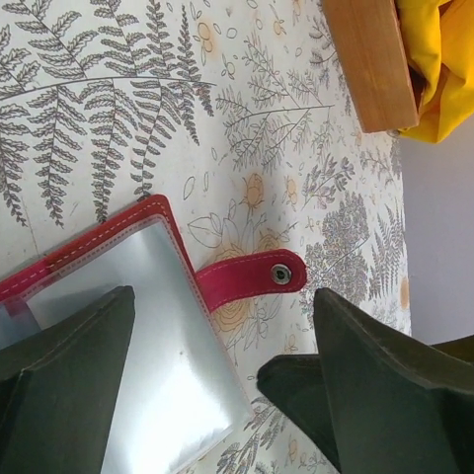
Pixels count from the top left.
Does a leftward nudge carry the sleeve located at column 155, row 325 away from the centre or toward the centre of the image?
away from the centre
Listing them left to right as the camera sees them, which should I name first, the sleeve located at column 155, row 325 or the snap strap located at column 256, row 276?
the sleeve
